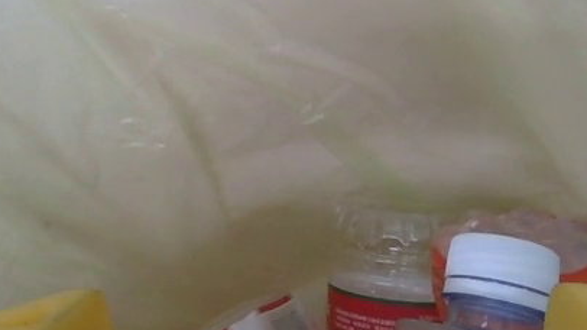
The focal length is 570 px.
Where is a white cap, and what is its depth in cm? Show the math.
Position in the image: (505, 268)
Endpoints: (447, 259), (558, 280)
Size in the image = √((558 − 447)² + (280 − 259)²) = 113 px
Physical size ≈ 3.3 cm
Distance = focal length × physical size / size in the image = 570 × 3.3 / 113 = 16.6 cm
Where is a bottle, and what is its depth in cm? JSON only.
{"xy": [379, 285], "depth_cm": 24.0}
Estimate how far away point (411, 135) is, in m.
0.21
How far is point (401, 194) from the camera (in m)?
0.24
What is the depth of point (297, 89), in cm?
19.5
